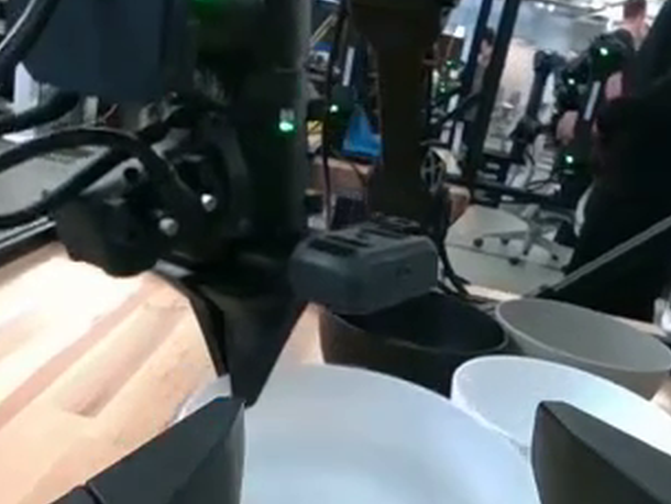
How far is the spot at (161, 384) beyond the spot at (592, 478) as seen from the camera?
The spot at (161, 384) is 422 mm farther back.
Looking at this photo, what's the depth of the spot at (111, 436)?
It's roughly 428 mm from the lens.
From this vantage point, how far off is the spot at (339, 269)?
Approximately 272 mm.
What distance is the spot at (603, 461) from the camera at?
The spot at (603, 461) sits about 83 mm away.
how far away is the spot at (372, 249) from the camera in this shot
Its depth is about 279 mm.
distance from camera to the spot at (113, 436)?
The spot at (113, 436) sits about 429 mm away.
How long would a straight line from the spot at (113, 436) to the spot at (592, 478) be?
Just about 392 mm.
